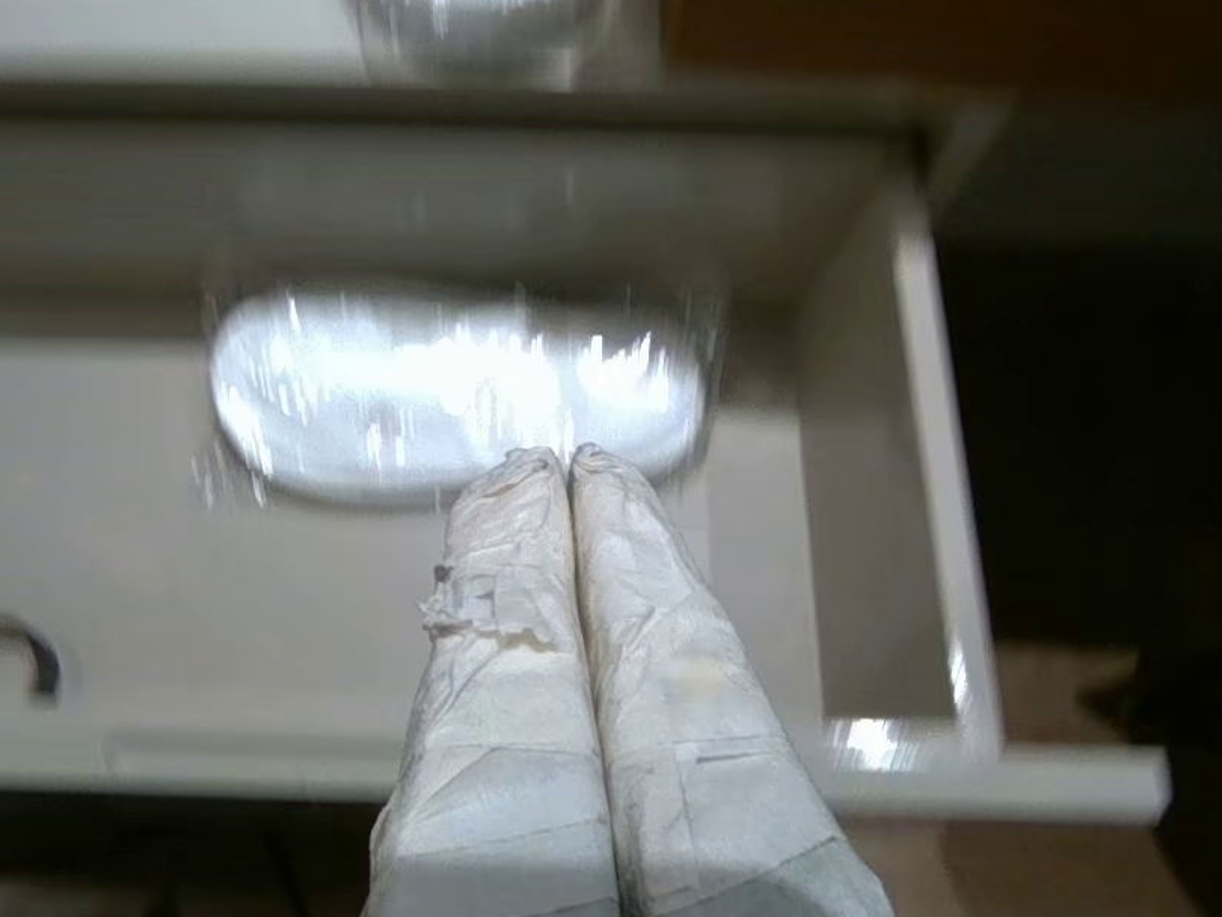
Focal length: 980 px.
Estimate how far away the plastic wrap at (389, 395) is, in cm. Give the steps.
True span ~ 27.5 cm
Edge pixels: (212, 391), (708, 403)
Span in the image = sqrt((708 - 212)**2 + (403 - 391)**2) = 496 px
Distance from the camera = focal length * true span / span in the image = 980 * 27.5 / 496 = 54.3 cm
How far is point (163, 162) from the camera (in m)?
0.470
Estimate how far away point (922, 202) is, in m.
0.480
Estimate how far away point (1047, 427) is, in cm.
101.8
